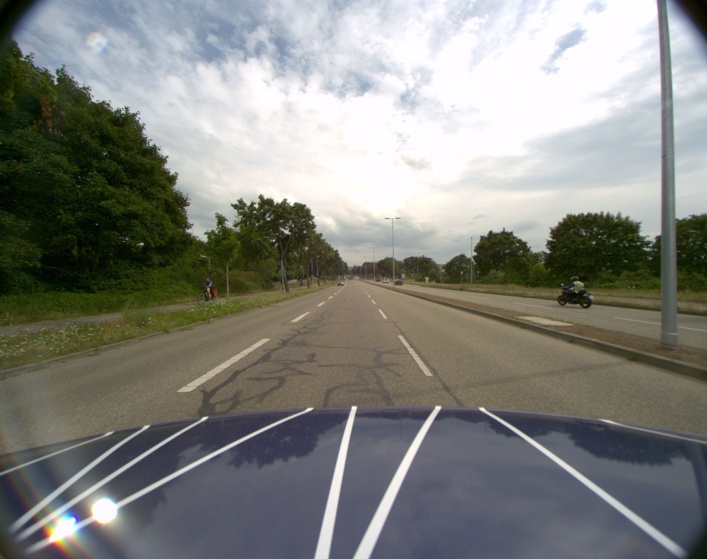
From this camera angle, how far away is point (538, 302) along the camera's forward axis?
16.6 metres

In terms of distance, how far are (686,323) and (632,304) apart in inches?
190

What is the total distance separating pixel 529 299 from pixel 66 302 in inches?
1120

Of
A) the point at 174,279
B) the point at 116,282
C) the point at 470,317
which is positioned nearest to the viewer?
the point at 470,317

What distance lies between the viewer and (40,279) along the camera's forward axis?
13.4m

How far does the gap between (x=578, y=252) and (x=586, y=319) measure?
35.7m

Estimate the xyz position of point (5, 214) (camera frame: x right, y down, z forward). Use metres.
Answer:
(-15.93, -3.10, 11.31)

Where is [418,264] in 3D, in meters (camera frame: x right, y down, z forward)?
(17.92, -5.11, 69.75)

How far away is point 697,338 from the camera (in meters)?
6.54

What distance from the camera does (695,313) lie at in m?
10.3

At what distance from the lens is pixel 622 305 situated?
13174 millimetres

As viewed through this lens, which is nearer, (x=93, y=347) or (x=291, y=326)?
(x=93, y=347)

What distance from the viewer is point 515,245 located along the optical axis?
4724 cm

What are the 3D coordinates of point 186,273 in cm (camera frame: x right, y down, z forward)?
(-1409, -71, 2075)

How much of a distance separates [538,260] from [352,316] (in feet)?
286

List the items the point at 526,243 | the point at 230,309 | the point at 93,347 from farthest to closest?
the point at 526,243, the point at 230,309, the point at 93,347

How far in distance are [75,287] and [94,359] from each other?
47.6 feet

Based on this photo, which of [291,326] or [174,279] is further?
[174,279]

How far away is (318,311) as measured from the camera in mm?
13882

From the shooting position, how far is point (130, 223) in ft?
40.5

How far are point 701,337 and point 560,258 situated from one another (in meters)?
46.8

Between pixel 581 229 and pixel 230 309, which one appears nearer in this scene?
pixel 230 309

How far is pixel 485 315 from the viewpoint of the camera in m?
9.45
